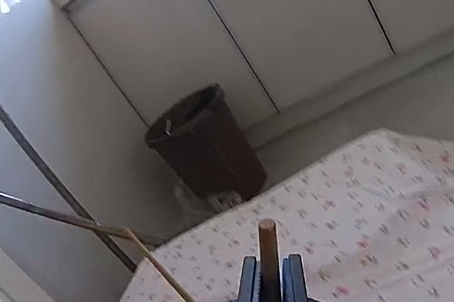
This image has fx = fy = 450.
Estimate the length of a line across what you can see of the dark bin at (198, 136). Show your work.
Real size ≈ 21.6 cm
Edges: (174, 170), (243, 134)
Apparent size = √((243 − 174)² + (170 − 134)²) = 78 px
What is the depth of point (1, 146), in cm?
80.1
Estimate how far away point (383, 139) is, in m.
0.648
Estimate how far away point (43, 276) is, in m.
0.775
